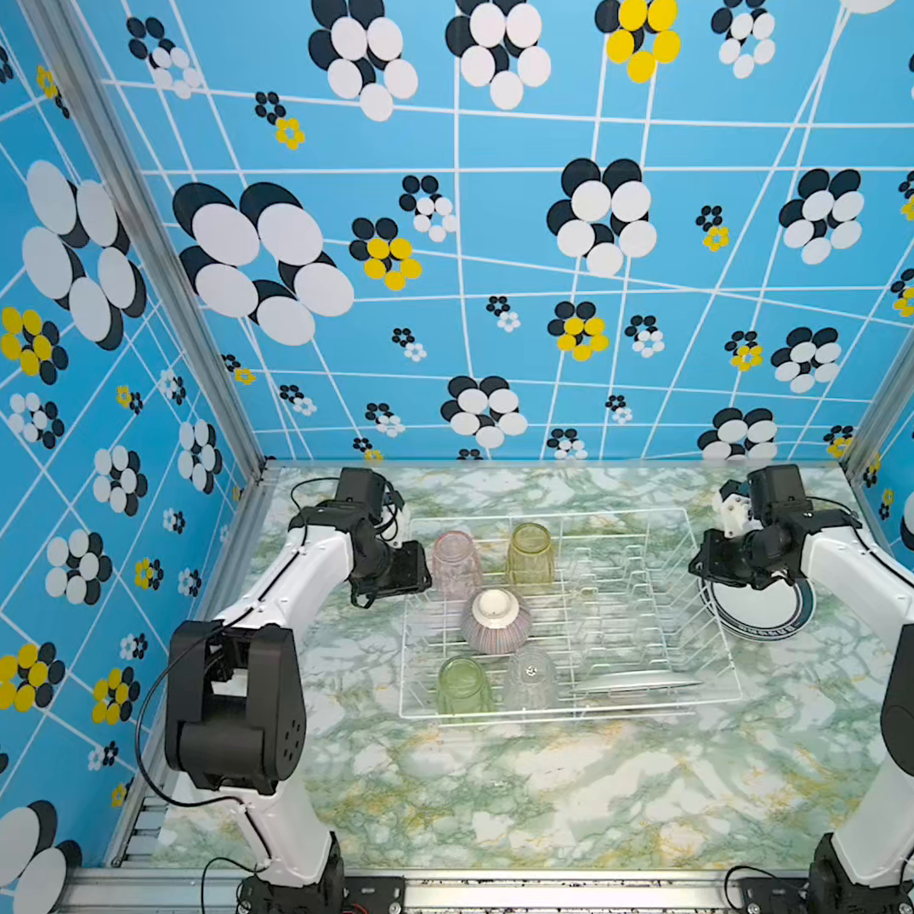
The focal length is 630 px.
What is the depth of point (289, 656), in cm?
50.4
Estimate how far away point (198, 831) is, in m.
0.813
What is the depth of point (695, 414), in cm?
119.0
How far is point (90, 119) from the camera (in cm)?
77.0
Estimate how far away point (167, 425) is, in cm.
101.8
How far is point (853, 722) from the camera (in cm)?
89.7
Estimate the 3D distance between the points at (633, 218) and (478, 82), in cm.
27.7
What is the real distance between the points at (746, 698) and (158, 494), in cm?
93.8
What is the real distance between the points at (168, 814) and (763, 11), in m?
1.237
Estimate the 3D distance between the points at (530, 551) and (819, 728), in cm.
48.6
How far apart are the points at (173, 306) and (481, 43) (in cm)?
58.5
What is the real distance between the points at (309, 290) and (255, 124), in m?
0.234
